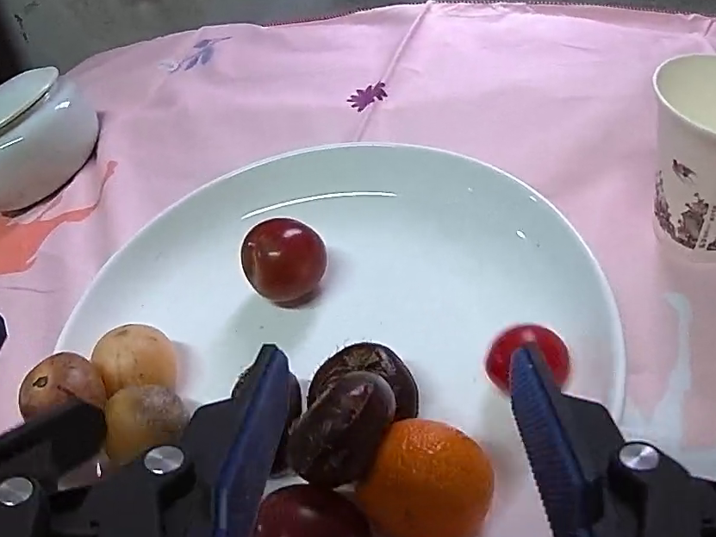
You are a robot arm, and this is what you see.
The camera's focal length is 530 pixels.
1. If you traced a finger across the picture starting from its right side, would it hit the plum after the white lidded jar?
1: no
2: yes
1
2. If this photo were flipped left-to-right, would the plum appear to the left or right of the white lidded jar?
1: left
2: right
1
3. If a printer prints this photo starting from its top edge, which of the plum or the white lidded jar gets printed first?
1: the white lidded jar
2: the plum
1
4. If y counts upward from the bottom of the image, does max(y of the white lidded jar, y of the plum) equal the y of the white lidded jar?
1: no
2: yes
2
